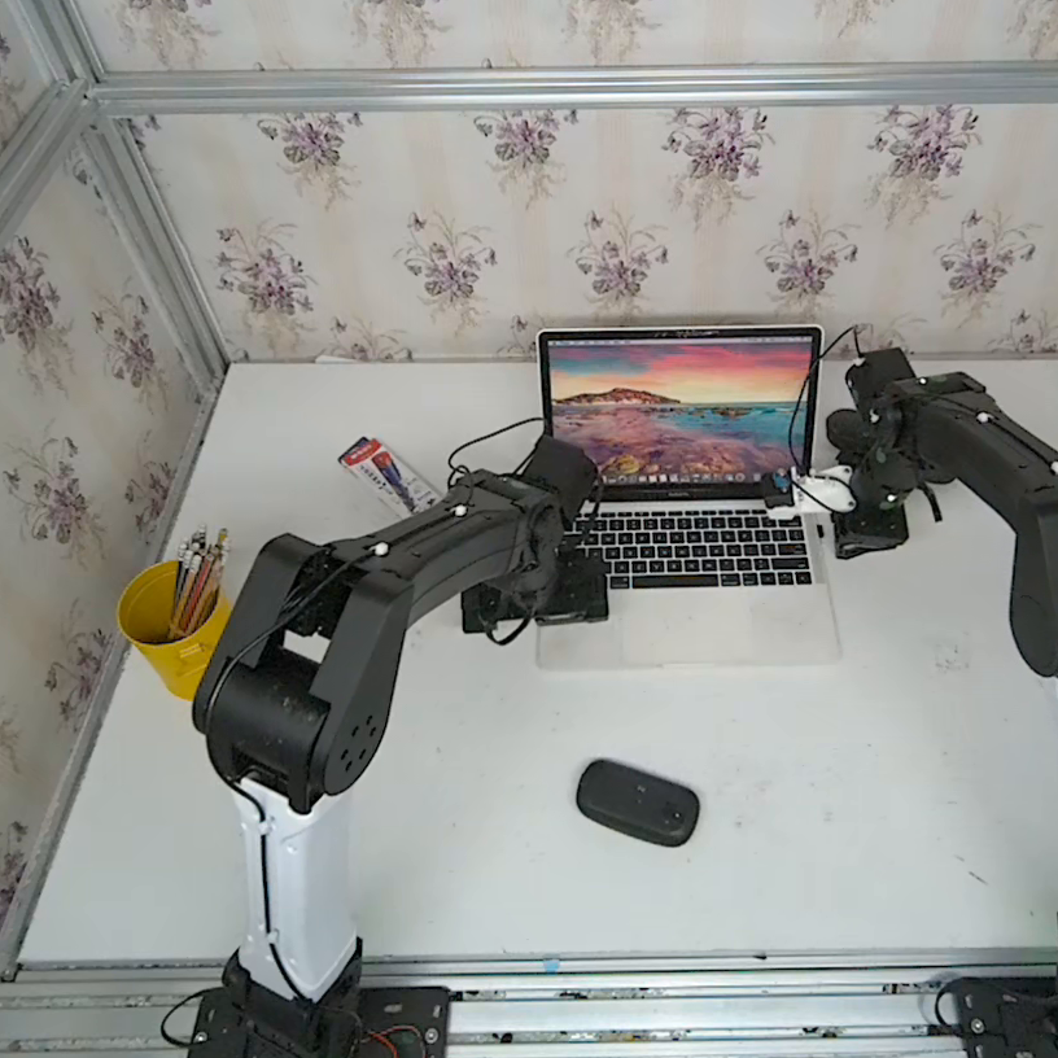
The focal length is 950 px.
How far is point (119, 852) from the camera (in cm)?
84.6
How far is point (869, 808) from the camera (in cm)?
86.8
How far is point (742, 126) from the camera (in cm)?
103.8
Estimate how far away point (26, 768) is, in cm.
88.0
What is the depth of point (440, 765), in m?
0.896
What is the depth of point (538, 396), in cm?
101.6
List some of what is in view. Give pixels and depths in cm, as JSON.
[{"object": "pencils in cup", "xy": [200, 572], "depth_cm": 84.0}]
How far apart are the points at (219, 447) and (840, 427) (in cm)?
74.7
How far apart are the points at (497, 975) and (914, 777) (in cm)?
41.0
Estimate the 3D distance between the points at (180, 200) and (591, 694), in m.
0.738
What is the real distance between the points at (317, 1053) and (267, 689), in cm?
31.3
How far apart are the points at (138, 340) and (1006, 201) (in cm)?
102.5
